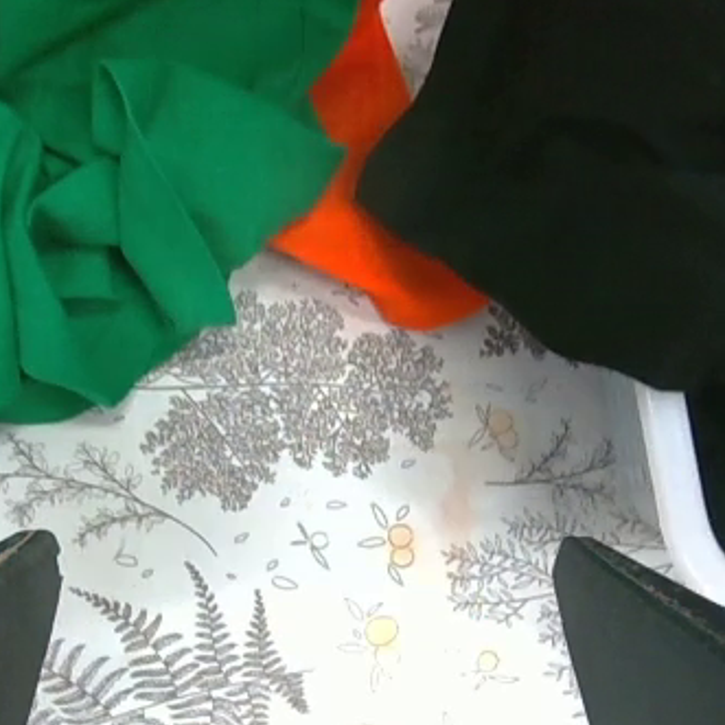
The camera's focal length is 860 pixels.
**If this image were displayed mirrored, would the part of the black cloth located at (x=605, y=154) show up on the right or left half?**
Left

**Between the black cloth located at (x=605, y=154) and the image centre, which has the smaller pixel x-coordinate, the centre or the object?**
The centre

